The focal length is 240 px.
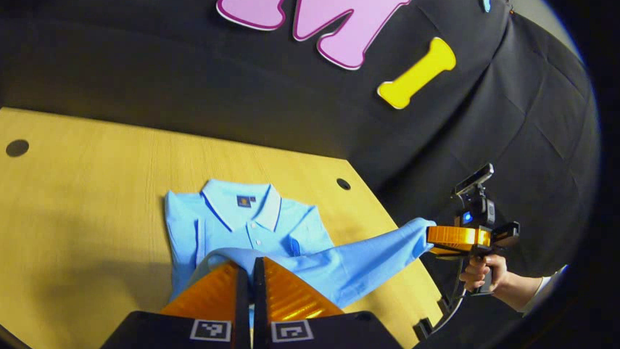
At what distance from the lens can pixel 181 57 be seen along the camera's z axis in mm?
275

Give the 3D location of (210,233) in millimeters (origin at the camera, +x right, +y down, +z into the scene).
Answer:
(-154, 111, 338)

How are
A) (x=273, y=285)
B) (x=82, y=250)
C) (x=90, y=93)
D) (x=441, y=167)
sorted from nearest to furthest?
(x=273, y=285)
(x=82, y=250)
(x=90, y=93)
(x=441, y=167)

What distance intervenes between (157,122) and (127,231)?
270 mm

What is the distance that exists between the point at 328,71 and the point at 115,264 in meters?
0.537

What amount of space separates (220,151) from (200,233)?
269 mm

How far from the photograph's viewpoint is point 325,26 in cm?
33.3

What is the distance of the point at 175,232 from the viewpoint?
0.290 metres

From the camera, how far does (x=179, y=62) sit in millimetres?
280

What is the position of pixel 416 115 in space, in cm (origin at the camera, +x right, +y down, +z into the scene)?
(37.8, -21.3, 71.8)

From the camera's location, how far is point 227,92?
38.7 centimetres

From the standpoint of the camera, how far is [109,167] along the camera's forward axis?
0.992ft

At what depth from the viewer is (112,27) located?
16.6cm

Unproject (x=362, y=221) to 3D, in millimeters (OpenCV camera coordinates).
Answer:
(151, 147, 623)

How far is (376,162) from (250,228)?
0.618m

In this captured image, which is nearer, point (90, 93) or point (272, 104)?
point (90, 93)

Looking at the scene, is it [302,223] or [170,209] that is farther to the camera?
[302,223]

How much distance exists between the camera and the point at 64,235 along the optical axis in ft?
0.569

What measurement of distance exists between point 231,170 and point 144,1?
0.421 m

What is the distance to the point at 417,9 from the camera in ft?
1.201

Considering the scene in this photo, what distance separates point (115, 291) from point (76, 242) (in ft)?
0.323

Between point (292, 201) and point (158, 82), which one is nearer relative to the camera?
point (158, 82)

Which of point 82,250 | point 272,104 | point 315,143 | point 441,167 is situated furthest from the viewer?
point 441,167
